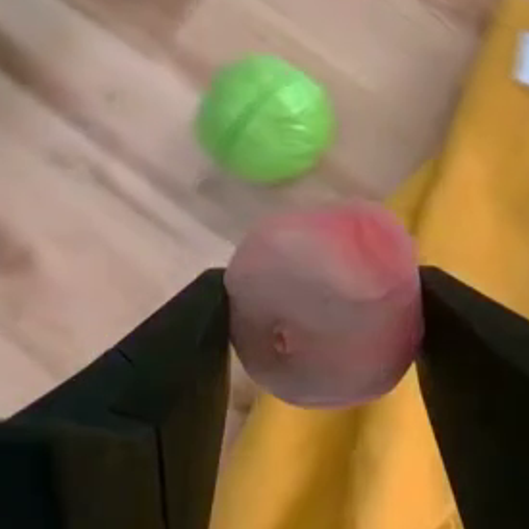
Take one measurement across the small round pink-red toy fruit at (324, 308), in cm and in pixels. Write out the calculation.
True size ~ 3.1 cm
Edges: (314, 208), (335, 409)
Size in pixels = sqrt((335 - 314)**2 + (409 - 208)**2) = 202 px
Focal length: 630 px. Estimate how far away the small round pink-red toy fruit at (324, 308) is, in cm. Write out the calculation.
Distance = focal length * true size / size in pixels = 630 * 3.1 / 202 = 9.7 cm
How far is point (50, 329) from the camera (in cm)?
27.8
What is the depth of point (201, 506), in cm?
8.0
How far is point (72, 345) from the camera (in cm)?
27.6
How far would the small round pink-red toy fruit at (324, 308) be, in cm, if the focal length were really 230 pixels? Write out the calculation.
Distance = focal length * true size / size in pixels = 230 * 3.1 / 202 = 3.5 cm
